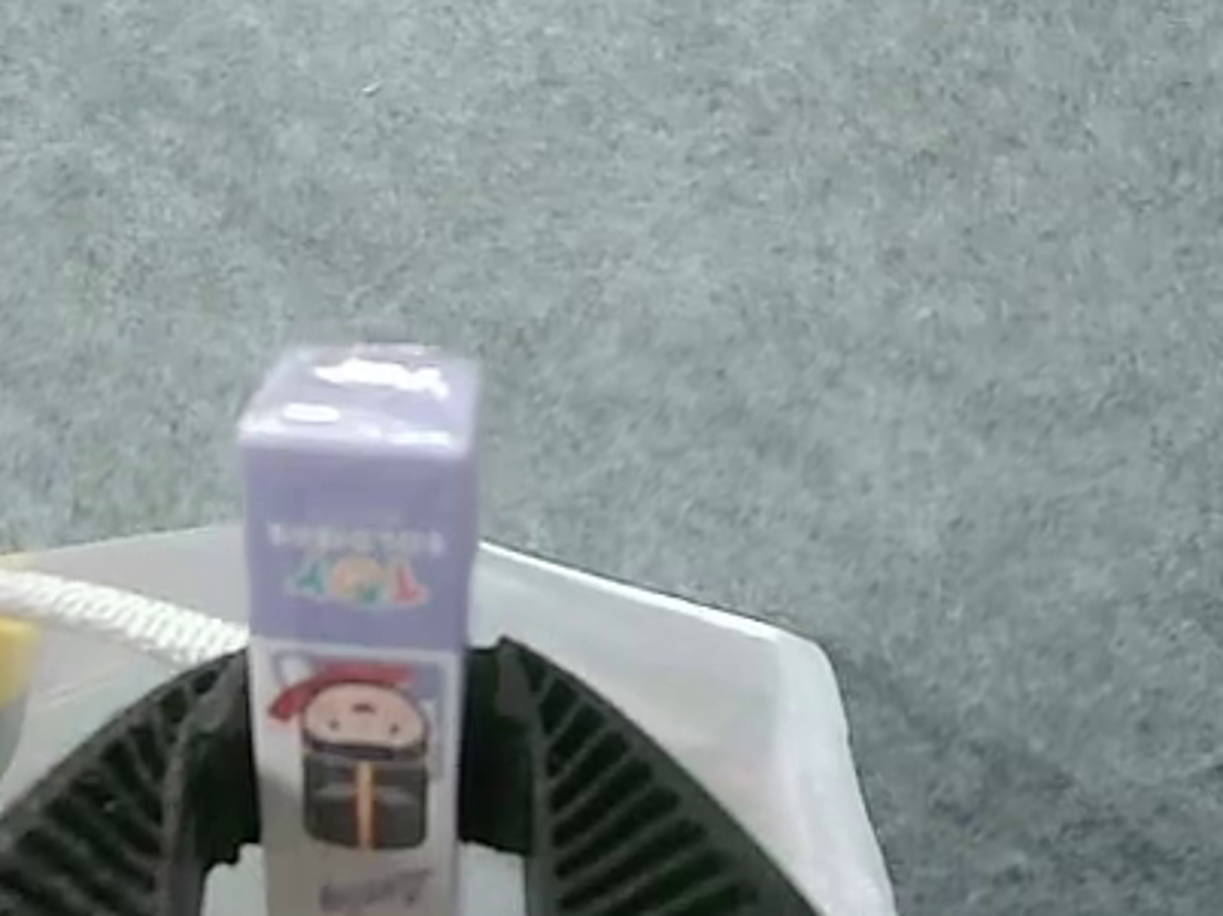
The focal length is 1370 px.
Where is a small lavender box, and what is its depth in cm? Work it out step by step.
Location: (359, 435)
Edges: (253, 689), (463, 694)
Size in the image = √((463 − 253)² + (694 − 689)²) = 210 px
Physical size ≈ 1.8 cm
Depth = focal length × physical size ÷ size in the image = 1370 × 1.8 ÷ 210 = 11.7 cm
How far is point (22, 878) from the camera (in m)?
0.10
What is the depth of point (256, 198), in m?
0.37
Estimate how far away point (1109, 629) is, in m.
0.30
